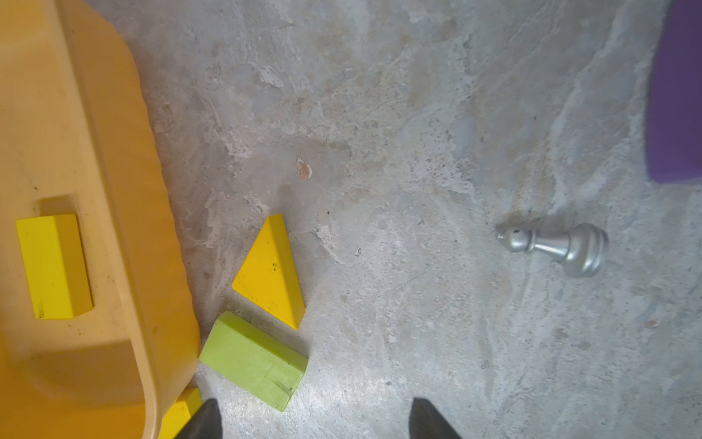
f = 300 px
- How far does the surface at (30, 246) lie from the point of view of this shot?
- 0.161 metres
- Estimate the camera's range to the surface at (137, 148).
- 0.150 metres
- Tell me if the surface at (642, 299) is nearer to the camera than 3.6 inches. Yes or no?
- no
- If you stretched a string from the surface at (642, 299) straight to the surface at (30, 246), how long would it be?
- 0.351 metres
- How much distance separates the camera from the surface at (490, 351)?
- 0.181 metres
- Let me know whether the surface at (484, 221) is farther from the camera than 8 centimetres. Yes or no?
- yes
